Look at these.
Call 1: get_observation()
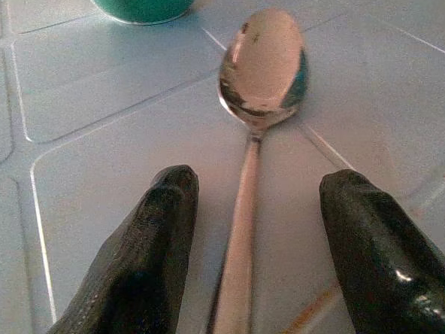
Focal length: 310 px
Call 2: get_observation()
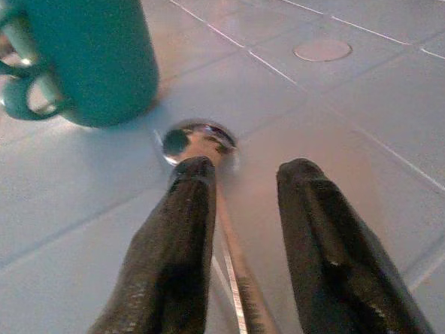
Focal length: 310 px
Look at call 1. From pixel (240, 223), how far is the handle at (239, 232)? 0.4 centimeters
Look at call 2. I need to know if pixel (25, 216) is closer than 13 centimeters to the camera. no
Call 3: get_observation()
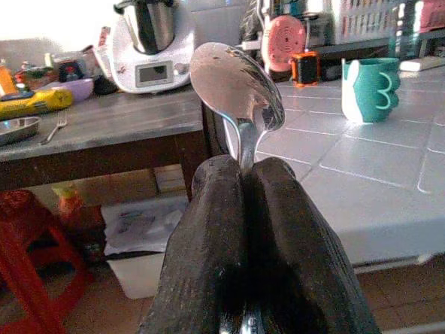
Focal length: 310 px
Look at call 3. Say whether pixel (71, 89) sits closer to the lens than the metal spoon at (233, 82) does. no
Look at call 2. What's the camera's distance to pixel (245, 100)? 21.9 centimeters
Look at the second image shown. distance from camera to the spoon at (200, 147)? 17.5 centimeters
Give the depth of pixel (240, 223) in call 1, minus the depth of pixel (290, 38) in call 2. -19.6 centimeters
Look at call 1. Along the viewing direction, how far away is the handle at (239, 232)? 9.7 centimeters
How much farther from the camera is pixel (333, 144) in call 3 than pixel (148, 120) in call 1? 28.8 centimeters
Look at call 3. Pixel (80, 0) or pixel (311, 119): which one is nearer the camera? pixel (311, 119)
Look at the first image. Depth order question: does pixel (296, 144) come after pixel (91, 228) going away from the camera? yes
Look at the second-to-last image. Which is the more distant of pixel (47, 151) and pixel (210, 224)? pixel (47, 151)
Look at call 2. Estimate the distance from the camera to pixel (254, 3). 40.4 centimeters
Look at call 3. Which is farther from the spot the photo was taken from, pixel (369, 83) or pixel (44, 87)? pixel (44, 87)
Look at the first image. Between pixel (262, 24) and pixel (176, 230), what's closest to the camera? pixel (176, 230)
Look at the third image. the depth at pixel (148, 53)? 98.2 centimeters
